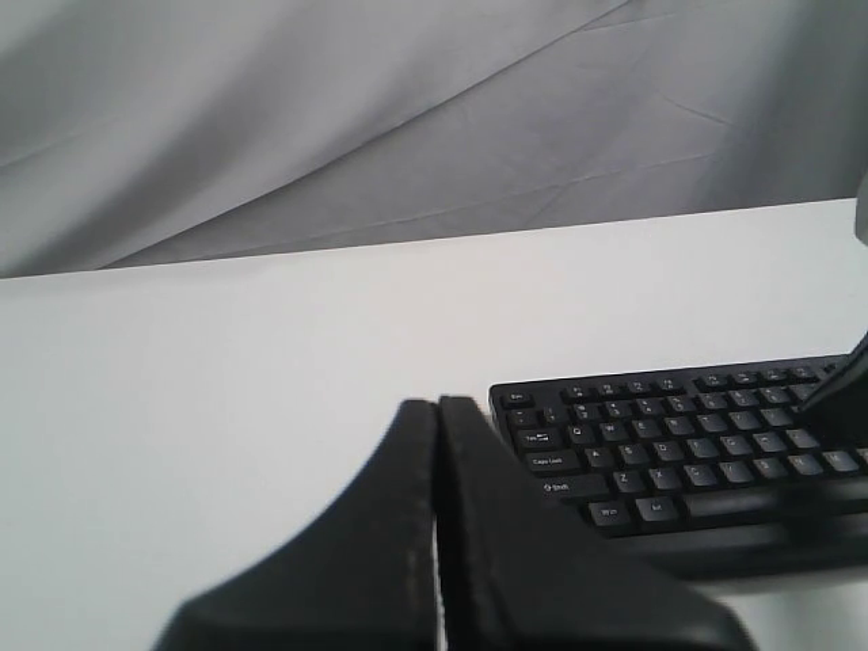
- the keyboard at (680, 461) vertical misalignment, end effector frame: 5 in down
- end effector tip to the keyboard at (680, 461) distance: 11 in
